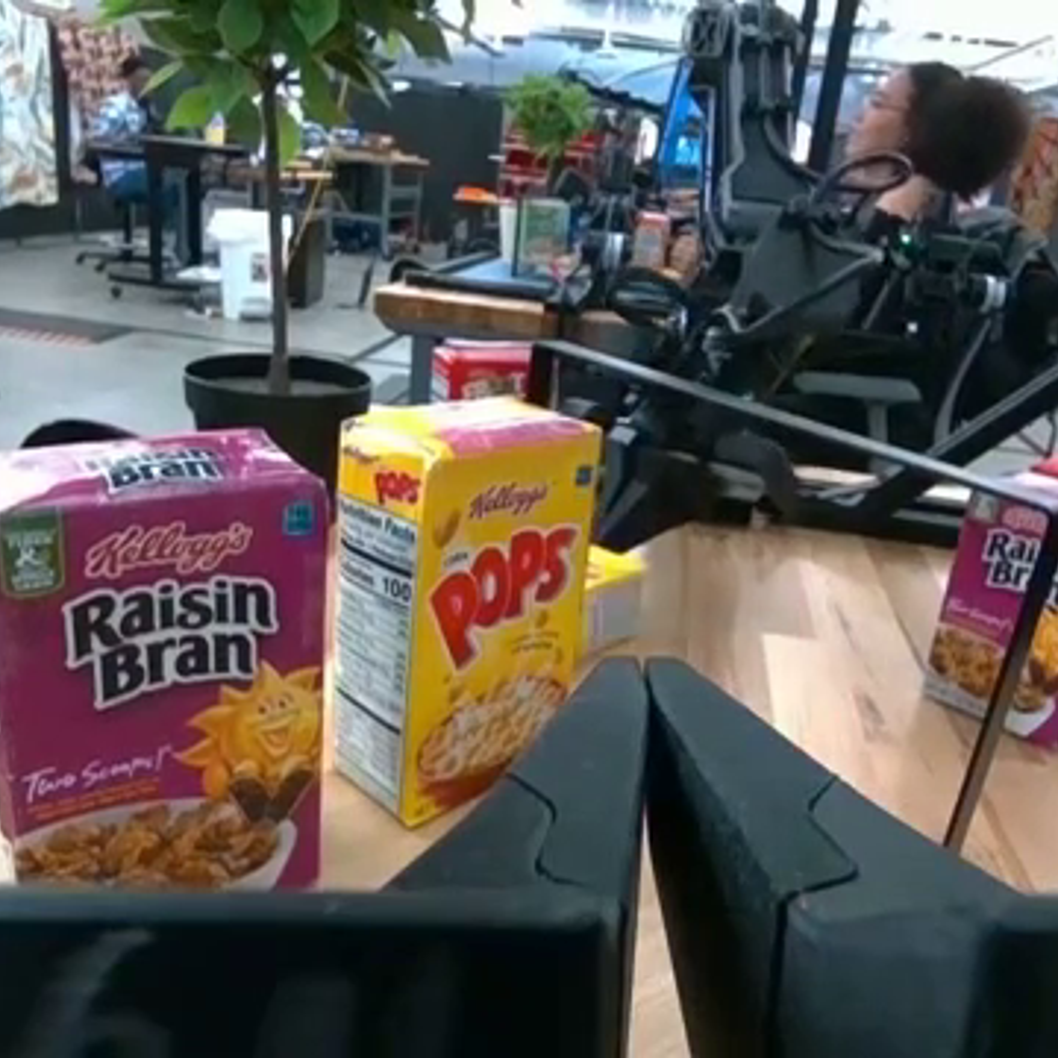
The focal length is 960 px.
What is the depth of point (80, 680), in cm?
21.7
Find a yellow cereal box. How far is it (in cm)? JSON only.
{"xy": [462, 474], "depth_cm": 27.5}
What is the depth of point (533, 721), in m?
0.340
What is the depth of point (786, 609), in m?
0.624
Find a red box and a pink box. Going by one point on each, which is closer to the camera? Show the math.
Red box: pixel (483, 368), depth ≈ 64.8 cm
Pink box: pixel (151, 539), depth ≈ 21.5 cm
Compare the depths: 21.5 < 64.8
Answer: pink box
